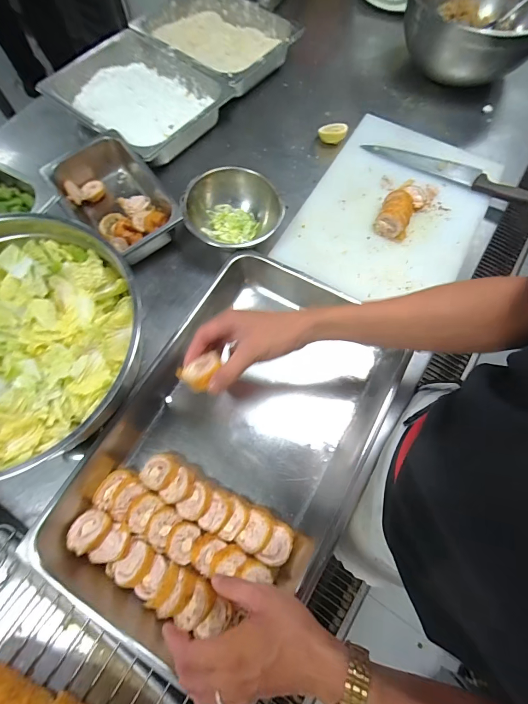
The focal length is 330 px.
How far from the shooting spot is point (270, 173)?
0.69 meters

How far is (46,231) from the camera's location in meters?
0.49

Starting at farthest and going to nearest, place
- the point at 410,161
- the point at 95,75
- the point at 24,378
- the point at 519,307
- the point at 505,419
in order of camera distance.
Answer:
the point at 95,75 → the point at 410,161 → the point at 24,378 → the point at 519,307 → the point at 505,419

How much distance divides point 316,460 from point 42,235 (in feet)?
1.73

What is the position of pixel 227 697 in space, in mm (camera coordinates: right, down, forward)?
(-34, 326, 315)

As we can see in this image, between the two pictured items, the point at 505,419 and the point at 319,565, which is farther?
the point at 319,565

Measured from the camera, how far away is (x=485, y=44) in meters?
0.66

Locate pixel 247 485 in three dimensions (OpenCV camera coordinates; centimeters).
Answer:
(-2.4, 19.4, 48.4)

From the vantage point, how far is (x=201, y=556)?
43.4 centimetres

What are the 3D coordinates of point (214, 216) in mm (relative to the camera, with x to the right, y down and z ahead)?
(-95, -257, 633)

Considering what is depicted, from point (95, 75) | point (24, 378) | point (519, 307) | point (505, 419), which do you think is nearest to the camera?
point (505, 419)

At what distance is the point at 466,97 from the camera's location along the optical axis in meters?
0.79

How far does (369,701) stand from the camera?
0.28 meters

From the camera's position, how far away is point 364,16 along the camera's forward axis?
929 mm

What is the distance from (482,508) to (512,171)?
0.77 metres

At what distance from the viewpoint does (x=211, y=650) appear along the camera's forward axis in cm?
31.6

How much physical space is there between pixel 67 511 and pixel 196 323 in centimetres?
32.7

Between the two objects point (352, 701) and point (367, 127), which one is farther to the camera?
point (367, 127)

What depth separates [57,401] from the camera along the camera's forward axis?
42.8 centimetres

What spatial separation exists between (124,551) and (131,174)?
0.67m

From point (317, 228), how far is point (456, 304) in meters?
0.34

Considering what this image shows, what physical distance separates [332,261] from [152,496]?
1.566 feet

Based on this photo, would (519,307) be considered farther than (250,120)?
No
